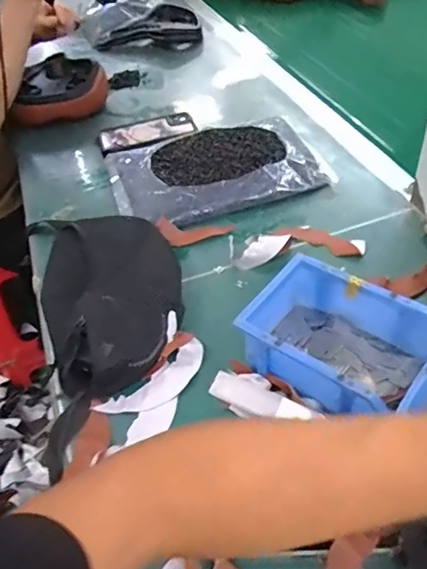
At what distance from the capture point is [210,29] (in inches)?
49.99

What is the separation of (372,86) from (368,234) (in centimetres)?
88.3

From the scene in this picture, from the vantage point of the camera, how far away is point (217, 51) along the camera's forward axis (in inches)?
51.02

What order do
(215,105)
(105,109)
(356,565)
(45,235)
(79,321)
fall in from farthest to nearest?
(215,105)
(105,109)
(45,235)
(79,321)
(356,565)

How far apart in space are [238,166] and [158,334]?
32.4cm

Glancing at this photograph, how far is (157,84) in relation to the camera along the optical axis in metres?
1.116

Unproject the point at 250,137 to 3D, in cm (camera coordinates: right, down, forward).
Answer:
(5.9, -23.5, 83.3)

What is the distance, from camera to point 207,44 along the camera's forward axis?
1265 mm

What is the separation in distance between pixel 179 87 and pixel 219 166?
48.7cm

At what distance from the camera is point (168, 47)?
1256 mm

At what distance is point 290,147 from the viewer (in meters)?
0.805

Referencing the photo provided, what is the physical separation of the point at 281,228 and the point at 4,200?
0.621 metres

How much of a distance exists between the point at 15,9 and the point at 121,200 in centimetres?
39.7

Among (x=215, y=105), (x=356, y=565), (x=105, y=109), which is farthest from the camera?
(x=215, y=105)

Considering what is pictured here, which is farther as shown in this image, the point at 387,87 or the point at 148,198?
the point at 387,87

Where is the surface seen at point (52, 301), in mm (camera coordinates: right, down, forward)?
(-190, 20, 613)

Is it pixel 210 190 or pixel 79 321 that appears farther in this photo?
pixel 210 190

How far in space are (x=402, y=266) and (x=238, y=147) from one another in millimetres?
316

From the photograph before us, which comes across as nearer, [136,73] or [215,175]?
[215,175]

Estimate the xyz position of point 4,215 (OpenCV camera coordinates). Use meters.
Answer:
(-0.427, -0.142, 1.054)

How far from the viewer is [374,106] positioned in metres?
1.389

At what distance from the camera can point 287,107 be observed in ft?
3.239

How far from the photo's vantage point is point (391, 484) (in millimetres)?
275
